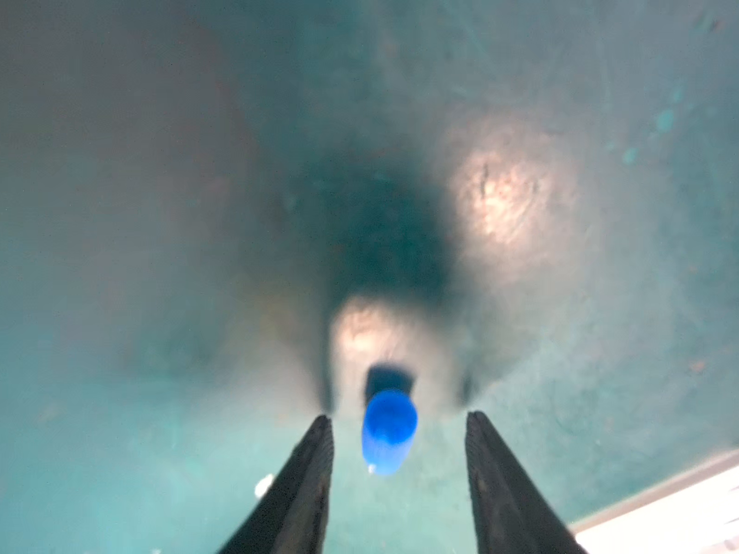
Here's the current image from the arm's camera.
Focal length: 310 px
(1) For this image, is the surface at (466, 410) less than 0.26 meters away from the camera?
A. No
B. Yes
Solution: B
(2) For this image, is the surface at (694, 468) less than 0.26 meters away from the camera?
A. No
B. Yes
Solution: B
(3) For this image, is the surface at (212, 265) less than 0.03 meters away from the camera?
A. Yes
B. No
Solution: B
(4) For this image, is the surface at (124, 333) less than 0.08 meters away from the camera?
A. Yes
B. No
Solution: B
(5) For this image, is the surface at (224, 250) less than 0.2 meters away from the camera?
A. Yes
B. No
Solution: A
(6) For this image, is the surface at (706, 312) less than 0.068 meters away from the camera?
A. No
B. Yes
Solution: A
